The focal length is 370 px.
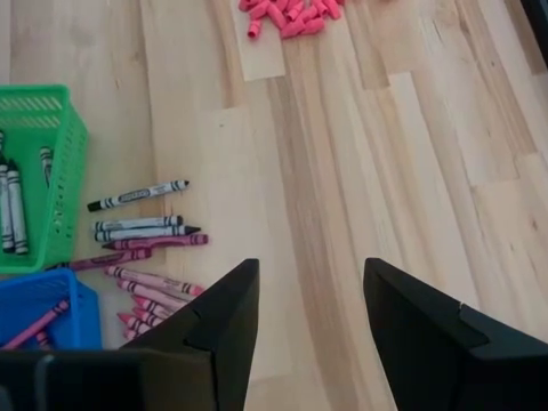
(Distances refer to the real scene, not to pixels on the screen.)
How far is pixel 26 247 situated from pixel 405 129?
1.164 feet

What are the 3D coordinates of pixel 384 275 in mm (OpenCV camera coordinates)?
(27, 17, 91)

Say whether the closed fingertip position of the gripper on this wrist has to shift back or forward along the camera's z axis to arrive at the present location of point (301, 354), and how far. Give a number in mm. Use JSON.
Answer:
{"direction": "forward", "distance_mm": 189}

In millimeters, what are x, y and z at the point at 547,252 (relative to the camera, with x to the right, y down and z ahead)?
(235, 41, 311)

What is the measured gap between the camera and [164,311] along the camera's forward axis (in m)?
0.30

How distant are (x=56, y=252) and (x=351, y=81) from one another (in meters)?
0.30

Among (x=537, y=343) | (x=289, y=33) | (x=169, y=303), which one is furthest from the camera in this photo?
(x=289, y=33)

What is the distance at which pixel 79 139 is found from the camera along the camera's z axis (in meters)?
0.33

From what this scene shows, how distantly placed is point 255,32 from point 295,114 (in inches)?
3.72

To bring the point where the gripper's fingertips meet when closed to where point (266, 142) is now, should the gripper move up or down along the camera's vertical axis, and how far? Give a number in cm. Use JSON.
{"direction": "up", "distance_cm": 7.8}

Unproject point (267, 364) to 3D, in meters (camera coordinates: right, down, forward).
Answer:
(-0.005, 0.128, 0.297)

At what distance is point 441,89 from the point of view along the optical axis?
35.3 cm

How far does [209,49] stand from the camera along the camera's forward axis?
37.2 cm

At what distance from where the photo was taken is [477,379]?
5.6cm

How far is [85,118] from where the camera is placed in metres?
0.36

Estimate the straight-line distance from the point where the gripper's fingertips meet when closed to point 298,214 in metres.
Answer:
0.22

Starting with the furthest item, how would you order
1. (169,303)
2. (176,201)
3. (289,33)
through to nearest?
(289,33) → (176,201) → (169,303)

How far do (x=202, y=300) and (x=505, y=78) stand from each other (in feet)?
1.29

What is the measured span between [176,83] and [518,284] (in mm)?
359

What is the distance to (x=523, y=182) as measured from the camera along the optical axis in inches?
12.88

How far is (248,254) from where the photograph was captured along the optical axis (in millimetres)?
320

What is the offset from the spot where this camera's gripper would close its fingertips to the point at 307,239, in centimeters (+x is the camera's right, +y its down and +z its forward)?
(1.7, 1.0, 21.2)

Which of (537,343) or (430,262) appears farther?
(430,262)

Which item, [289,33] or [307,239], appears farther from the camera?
[289,33]

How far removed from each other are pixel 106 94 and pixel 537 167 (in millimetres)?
411

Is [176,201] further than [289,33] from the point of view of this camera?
No

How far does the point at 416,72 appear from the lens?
0.36 meters
